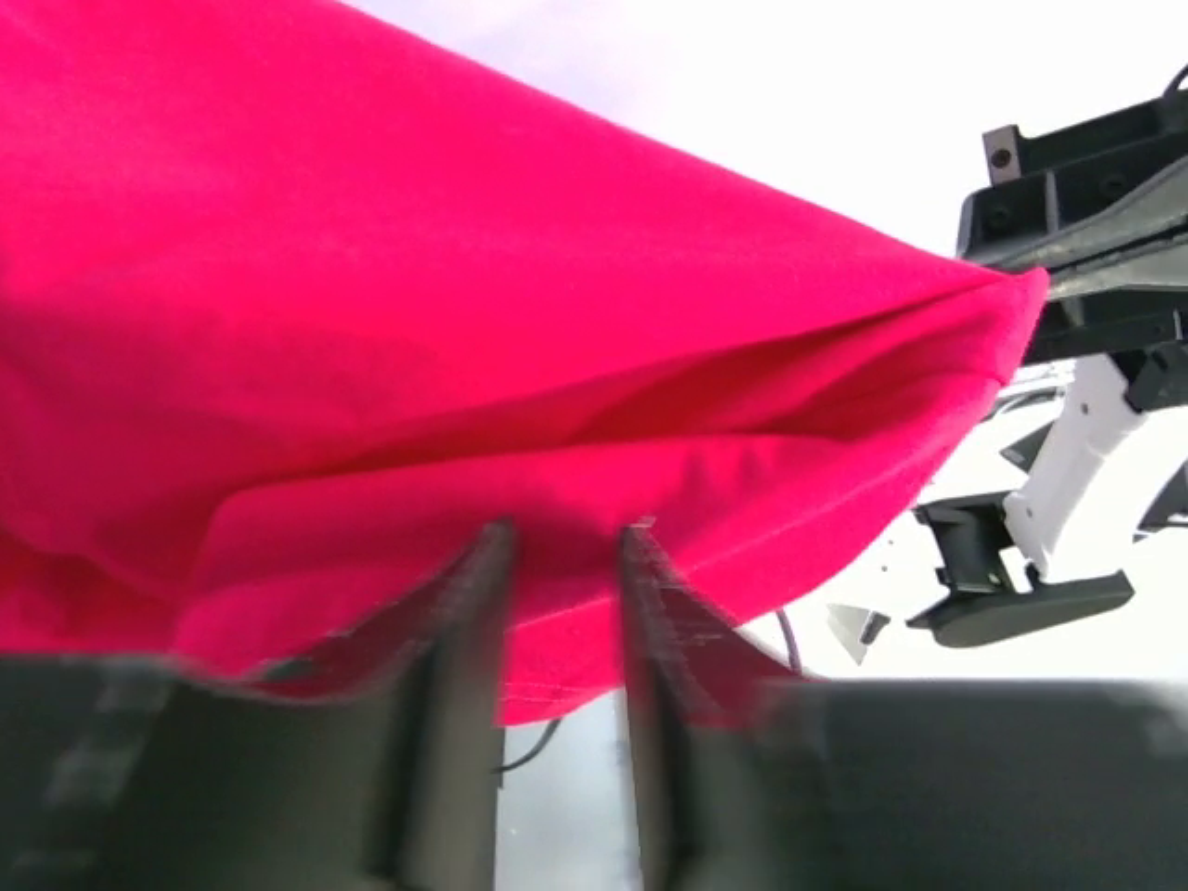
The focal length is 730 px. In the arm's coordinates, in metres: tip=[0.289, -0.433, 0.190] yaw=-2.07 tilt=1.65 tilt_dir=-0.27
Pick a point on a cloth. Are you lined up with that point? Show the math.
Cloth: pixel (464, 316)
Spot straight below the gripper: (562, 536)
Offset right in the picture ≈ -0.040 m
Offset up in the picture ≈ 0.028 m
Picture right, in the arm's axes = (cos(yaw), sin(yaw)) = (cos(-2.07), sin(-2.07)) = (-0.479, -0.878)
Picture up, in the arm's axes = (-sin(yaw), cos(yaw)) = (0.878, -0.479)
Move = offset right * picture right + offset up * picture up = -0.040 * (-0.479, -0.878) + 0.028 * (0.878, -0.479) = (0.044, 0.022) m
Goal = tip + move = (0.289, -0.433) + (0.044, 0.022) = (0.333, -0.411) m
Length of the move = sqrt(0.044^2 + 0.022^2) = 0.049 m
Lined up (within 0.02 m)? 0.049 >= 0.02, so no
